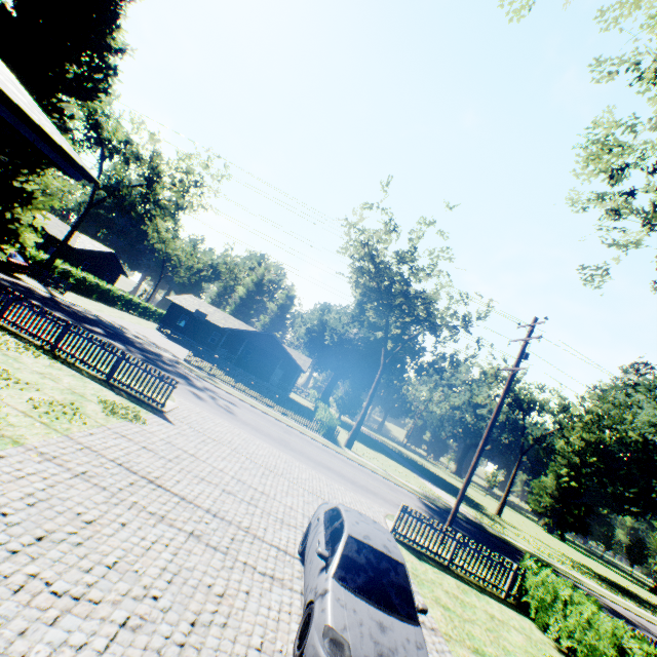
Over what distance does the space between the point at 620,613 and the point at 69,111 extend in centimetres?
4386

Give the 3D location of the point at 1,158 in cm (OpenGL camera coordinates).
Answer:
(-1392, 723, -1398)

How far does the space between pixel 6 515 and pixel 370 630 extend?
5531 mm

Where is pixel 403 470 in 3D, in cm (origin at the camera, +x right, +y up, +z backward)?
(837, -1577, -3644)

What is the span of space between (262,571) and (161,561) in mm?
2082

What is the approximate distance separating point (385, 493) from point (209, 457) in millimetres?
12846

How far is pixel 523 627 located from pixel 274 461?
33.4ft

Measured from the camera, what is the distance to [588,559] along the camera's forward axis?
4984 cm

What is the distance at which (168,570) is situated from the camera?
5352 mm

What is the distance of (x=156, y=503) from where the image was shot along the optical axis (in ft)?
22.7

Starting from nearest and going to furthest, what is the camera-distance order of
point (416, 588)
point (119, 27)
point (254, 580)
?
1. point (254, 580)
2. point (416, 588)
3. point (119, 27)

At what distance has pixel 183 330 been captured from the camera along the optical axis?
148ft

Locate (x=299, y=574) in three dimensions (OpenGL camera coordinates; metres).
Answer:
(-0.64, -5.34, -7.14)

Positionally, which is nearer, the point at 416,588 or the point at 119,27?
the point at 416,588

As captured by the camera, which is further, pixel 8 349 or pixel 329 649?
pixel 8 349

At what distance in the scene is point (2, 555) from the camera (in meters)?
4.17

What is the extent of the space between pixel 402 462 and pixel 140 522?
44.1m

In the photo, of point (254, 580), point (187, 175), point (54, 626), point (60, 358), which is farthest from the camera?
point (187, 175)

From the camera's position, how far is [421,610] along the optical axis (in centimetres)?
580

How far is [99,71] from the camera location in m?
14.0

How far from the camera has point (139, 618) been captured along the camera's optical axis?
4309 millimetres

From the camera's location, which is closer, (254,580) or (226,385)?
(254,580)

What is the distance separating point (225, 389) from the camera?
25.4 meters
